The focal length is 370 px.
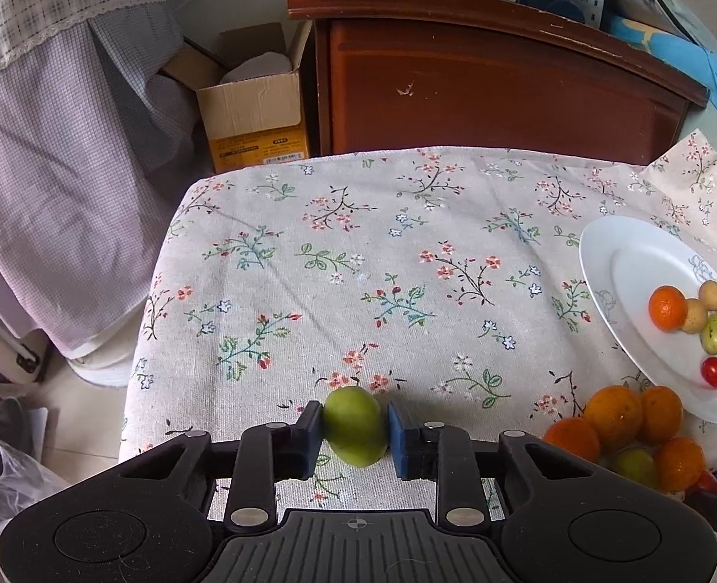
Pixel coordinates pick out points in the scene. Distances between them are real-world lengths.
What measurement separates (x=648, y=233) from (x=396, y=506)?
1.053 feet

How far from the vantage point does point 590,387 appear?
17.6 centimetres

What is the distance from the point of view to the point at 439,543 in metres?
0.05

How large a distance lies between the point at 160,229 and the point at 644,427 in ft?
1.66

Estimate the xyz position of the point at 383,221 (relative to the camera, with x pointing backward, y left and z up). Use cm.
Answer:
(-27.2, -1.8, 5.2)

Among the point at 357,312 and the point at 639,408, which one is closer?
the point at 639,408

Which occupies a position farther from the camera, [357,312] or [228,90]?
[228,90]

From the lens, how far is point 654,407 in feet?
0.47

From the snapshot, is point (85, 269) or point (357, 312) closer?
point (357, 312)

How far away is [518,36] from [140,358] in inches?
14.89

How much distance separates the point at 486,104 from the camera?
30.2cm

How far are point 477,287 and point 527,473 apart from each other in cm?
16.8

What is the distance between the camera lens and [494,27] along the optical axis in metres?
0.23

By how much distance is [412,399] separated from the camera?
0.17 m

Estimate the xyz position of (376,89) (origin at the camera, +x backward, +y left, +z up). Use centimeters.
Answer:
(-28.5, -1.5, 17.6)

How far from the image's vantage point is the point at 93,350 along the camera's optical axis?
469 millimetres

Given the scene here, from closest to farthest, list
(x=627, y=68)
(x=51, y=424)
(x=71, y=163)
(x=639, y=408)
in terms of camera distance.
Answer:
1. (x=639, y=408)
2. (x=627, y=68)
3. (x=71, y=163)
4. (x=51, y=424)

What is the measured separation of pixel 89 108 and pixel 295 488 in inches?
15.67

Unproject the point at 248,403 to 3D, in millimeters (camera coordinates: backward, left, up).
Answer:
(-171, 55, -55)

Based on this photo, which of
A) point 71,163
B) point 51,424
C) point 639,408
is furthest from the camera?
point 51,424

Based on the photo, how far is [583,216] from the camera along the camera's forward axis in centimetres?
28.9

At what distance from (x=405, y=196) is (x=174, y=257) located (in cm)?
18.3

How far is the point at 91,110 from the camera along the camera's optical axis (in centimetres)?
27.4
